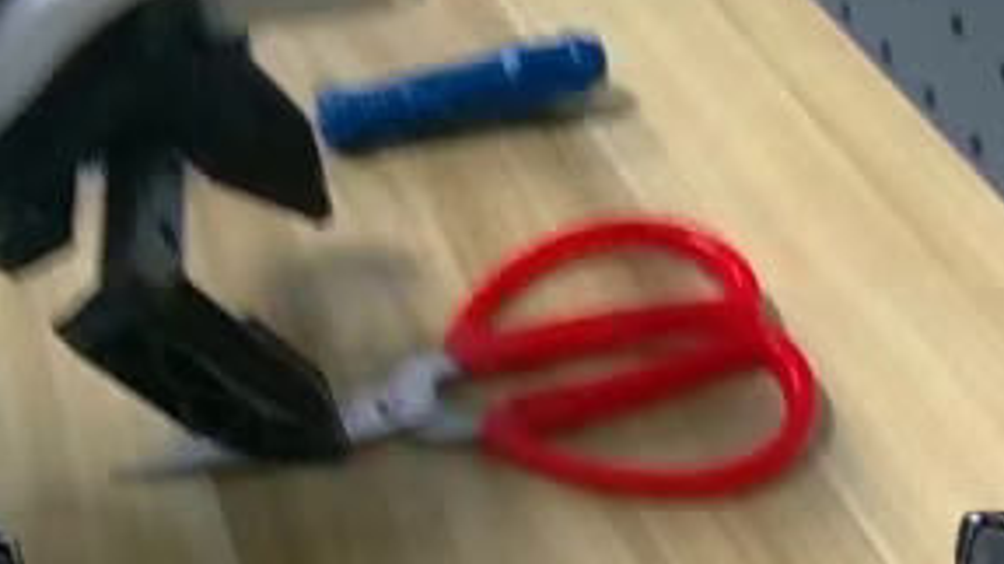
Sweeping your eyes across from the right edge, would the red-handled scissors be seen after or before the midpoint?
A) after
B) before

B

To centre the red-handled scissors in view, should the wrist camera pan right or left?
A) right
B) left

A

